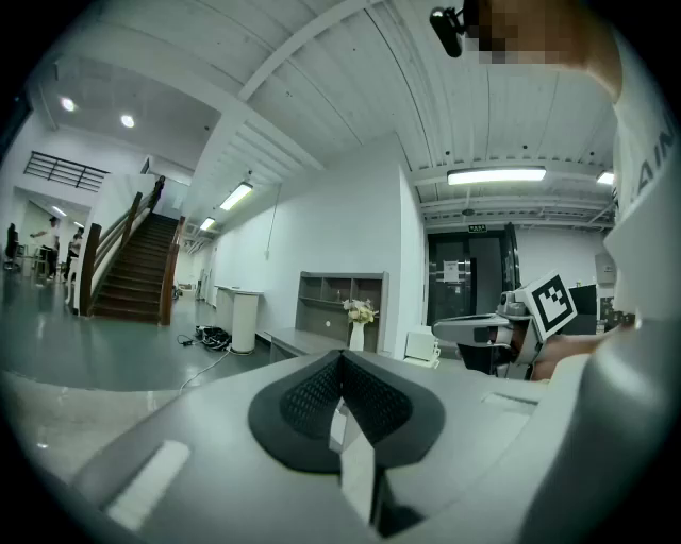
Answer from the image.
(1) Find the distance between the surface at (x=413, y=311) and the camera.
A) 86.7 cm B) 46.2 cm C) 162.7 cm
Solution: C)
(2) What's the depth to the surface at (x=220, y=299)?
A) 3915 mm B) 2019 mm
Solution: B)
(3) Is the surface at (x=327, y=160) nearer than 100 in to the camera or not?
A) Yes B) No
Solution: A)
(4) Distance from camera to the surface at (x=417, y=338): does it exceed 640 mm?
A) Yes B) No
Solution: A)
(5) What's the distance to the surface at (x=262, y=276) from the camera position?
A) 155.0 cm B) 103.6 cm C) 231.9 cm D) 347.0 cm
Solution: C)
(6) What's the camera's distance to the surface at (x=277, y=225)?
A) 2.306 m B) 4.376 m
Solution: A)
